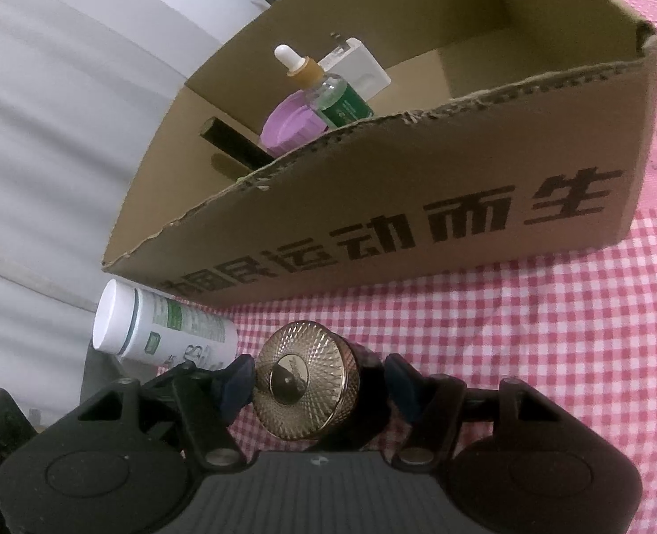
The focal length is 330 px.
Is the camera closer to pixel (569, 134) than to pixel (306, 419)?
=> Yes
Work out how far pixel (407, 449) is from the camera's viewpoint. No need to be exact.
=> 6 centimetres
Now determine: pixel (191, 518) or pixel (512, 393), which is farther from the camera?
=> Pixel (512, 393)
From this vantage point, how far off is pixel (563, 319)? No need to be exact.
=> 12 centimetres
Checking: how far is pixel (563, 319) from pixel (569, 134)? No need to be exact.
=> 9 centimetres
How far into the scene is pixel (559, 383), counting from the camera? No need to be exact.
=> 11 centimetres
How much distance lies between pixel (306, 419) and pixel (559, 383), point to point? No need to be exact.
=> 11 centimetres
